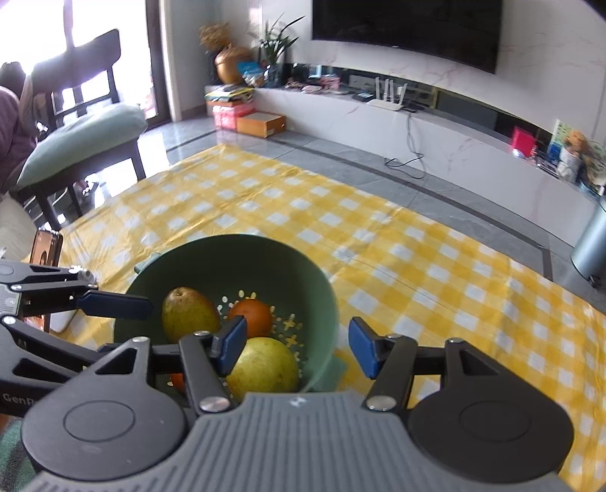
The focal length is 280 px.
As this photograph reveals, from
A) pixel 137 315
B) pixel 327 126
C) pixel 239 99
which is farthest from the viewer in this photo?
pixel 239 99

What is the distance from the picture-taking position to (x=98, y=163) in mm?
688

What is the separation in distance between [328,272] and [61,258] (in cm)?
46.4

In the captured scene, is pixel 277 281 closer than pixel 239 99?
Yes

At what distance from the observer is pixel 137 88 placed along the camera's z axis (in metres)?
1.970

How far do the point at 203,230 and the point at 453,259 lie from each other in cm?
38.7

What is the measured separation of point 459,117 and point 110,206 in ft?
5.853

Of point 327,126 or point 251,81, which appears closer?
point 327,126

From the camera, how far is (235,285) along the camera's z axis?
31.7cm

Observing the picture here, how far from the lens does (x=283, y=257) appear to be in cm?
28.5

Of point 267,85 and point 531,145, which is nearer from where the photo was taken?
point 531,145

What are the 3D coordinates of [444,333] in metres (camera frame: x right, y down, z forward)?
(0.169, 0.092, 0.291)

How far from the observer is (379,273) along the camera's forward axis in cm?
36.2

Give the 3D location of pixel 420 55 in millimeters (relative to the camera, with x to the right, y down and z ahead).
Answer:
(717, -1179, 1264)

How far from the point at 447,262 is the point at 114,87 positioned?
1.276 m

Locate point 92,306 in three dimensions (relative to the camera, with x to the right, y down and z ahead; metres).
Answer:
(-0.135, 0.034, 0.147)

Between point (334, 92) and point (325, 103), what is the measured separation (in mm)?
156

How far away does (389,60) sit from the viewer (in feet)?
4.593

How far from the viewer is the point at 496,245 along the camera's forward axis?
1049mm

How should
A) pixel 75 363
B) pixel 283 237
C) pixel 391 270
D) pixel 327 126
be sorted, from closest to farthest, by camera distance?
pixel 75 363, pixel 391 270, pixel 283 237, pixel 327 126

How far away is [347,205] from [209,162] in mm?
346

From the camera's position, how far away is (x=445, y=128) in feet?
4.119

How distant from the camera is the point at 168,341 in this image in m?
0.247
